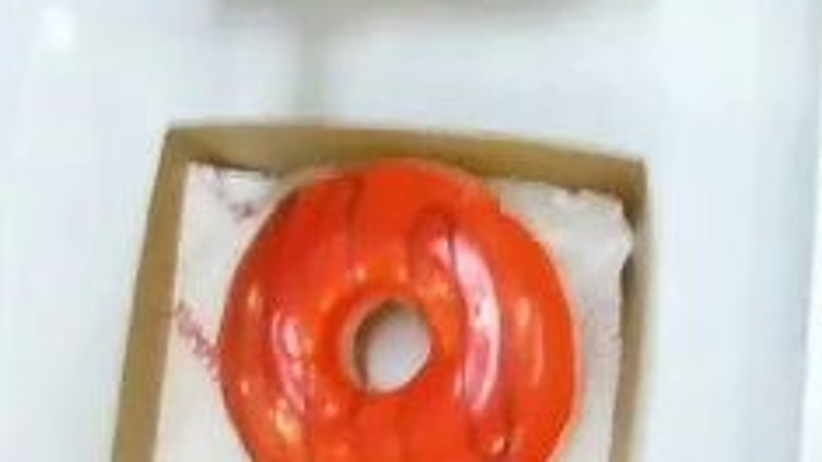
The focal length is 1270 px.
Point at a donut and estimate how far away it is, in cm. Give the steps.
Location: (417, 456)
Endpoints: (218, 346), (575, 346)
Size in pixels = 575 - 218 = 357 px
True size ~ 8.9 cm
Distance = focal length * true size / size in pixels = 1270 * 8.9 / 357 = 31.7 cm
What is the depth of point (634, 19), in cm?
33.2
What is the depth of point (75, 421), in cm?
35.7
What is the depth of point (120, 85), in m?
0.364
